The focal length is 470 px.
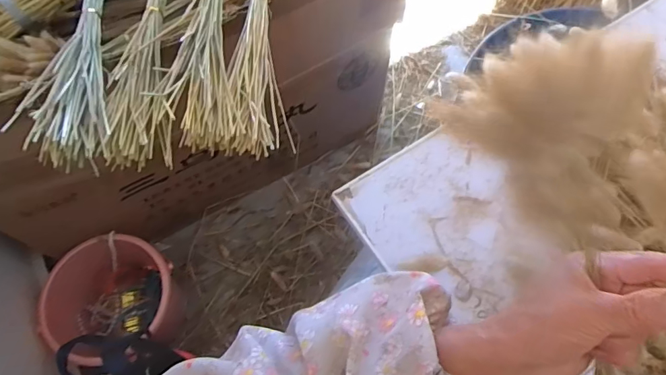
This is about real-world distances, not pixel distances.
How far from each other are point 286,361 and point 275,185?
28.17 inches

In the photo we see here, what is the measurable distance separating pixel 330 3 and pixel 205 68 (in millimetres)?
256

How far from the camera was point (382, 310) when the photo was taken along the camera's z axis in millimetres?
349

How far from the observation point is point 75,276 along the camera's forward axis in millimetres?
804

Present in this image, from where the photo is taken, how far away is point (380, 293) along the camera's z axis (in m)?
0.356

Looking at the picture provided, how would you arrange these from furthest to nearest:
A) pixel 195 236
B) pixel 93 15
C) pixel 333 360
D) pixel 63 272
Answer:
pixel 195 236, pixel 63 272, pixel 93 15, pixel 333 360

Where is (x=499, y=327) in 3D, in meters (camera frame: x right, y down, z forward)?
(0.106, 0.089, 0.299)

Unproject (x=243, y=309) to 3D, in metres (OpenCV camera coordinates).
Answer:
(-0.179, 0.244, 0.929)

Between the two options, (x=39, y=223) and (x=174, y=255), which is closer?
(x=39, y=223)

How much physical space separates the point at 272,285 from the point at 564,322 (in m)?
0.739

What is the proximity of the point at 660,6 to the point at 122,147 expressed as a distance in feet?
2.373

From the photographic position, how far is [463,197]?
543 millimetres

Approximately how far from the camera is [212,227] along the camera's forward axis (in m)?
1.006

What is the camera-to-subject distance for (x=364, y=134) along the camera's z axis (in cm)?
107.3

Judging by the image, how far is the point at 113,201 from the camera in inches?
30.17

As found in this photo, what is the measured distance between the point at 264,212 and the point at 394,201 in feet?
1.751

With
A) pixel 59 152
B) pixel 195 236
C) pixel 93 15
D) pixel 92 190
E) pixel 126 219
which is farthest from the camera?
pixel 195 236

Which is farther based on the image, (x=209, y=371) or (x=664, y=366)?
(x=664, y=366)

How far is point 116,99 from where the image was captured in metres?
0.463

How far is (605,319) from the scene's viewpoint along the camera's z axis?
0.265 metres

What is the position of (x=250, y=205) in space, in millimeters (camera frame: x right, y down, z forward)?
(-186, 40, 1043)

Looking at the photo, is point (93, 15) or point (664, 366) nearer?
point (664, 366)

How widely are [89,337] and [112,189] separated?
10.90 inches
